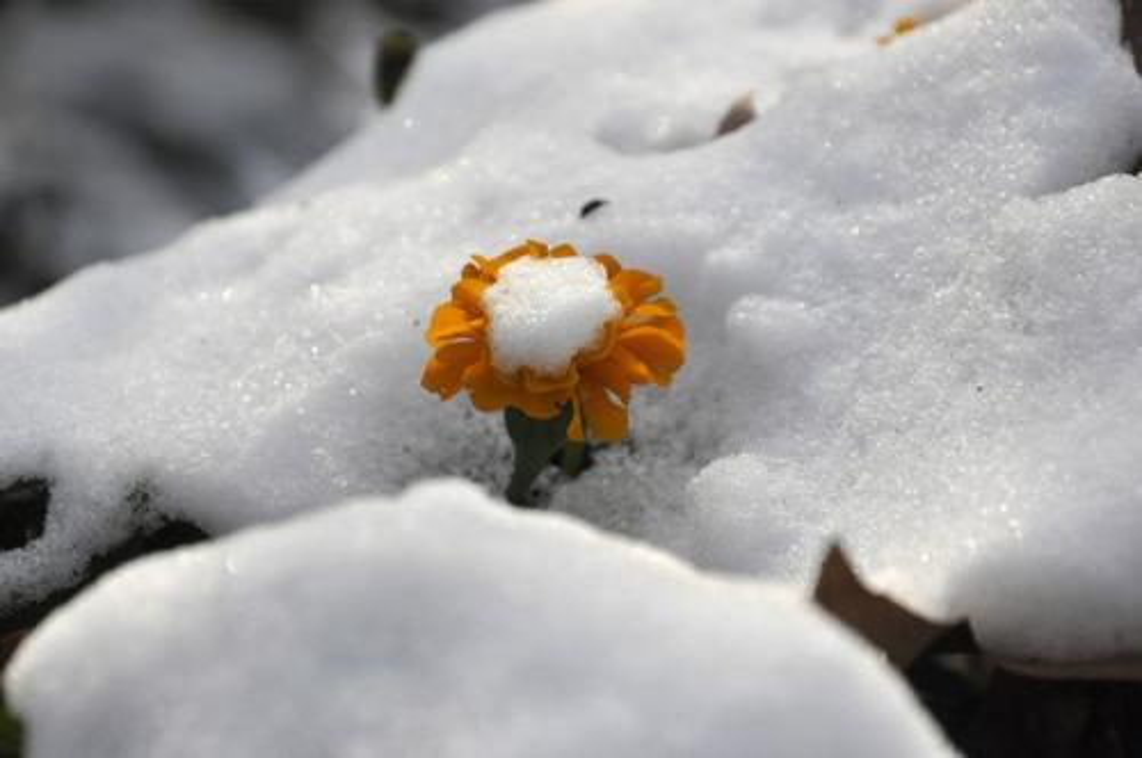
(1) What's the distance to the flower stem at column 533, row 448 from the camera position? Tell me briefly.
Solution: The flower stem at column 533, row 448 sits 40.2 centimetres from the camera.
